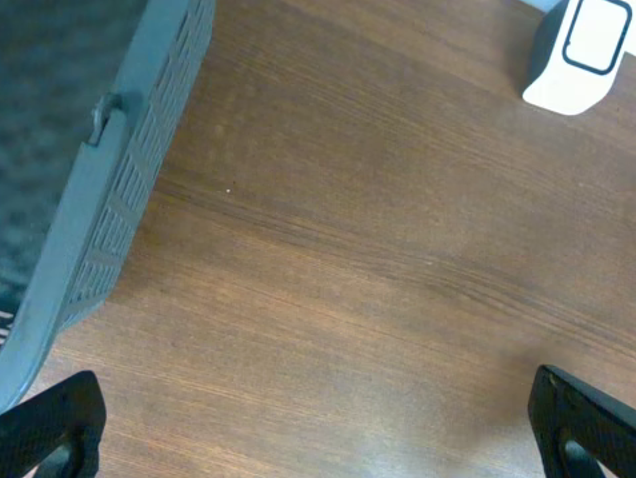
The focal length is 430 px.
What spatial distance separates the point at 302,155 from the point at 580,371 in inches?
17.26

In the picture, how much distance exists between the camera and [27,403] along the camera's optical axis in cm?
7.7

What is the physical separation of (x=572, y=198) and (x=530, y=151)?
0.09 m

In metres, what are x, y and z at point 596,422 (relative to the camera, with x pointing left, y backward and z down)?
(-0.048, -0.073, 0.031)

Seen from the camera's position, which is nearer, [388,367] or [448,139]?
[388,367]

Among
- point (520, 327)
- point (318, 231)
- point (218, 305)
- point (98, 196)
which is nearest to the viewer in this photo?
point (98, 196)

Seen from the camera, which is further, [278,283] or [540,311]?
[540,311]

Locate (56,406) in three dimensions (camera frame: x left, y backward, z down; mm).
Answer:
(49, -80, 31)

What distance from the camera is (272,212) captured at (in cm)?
48.5

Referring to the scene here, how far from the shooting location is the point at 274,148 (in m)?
0.50

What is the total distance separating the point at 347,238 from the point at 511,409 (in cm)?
28.4

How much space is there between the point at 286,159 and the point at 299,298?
6.22 inches

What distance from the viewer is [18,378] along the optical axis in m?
0.19

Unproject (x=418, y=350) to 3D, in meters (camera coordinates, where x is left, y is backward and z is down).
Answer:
(-0.115, -0.499, 0.129)

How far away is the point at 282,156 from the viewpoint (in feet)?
1.63

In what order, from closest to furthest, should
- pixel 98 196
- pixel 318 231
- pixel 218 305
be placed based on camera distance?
1. pixel 98 196
2. pixel 218 305
3. pixel 318 231

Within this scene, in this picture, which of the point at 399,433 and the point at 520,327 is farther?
the point at 520,327

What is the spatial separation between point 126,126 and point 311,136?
1.049 feet

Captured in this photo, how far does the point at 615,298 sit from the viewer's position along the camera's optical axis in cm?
56.3

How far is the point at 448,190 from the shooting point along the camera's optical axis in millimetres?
534

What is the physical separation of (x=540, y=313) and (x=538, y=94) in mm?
280

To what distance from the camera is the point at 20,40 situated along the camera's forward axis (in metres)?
0.45

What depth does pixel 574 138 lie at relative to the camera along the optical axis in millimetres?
582
